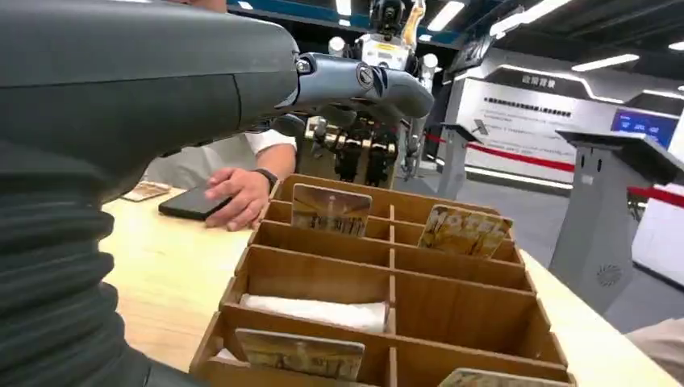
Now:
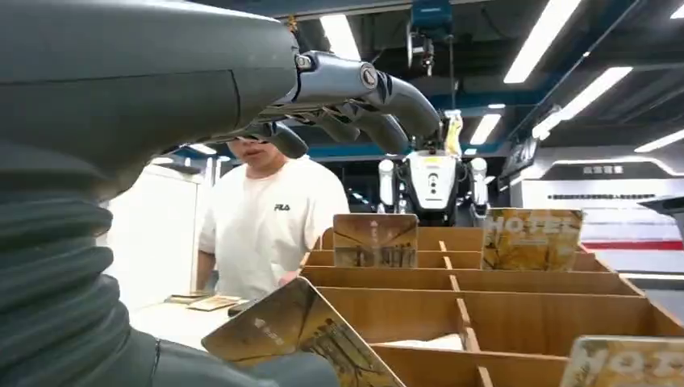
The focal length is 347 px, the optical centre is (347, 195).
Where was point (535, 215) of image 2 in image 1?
[473, 217]
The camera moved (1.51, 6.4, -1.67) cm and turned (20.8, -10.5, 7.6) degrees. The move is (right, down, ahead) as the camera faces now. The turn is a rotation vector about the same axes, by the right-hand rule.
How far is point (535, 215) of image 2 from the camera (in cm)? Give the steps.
Same point in image 1: (473, 217)
Lens distortion: small
With the camera's turn undone = (473, 217) rotated by (-20.8, 10.5, -7.6) degrees = (579, 336)
Parallax in y = 336 - 215 = 121 px
Pixels from centre = 336 - 195 = 141 px
Depth = (focal length * move down - pixels from centre * move ahead) / parallax = (347 * 6.4 - 141 * (-1.67)) / 121 = (2220.8 - (-235.47)) / 121 = 2456.27 / 121 = 20.3 cm
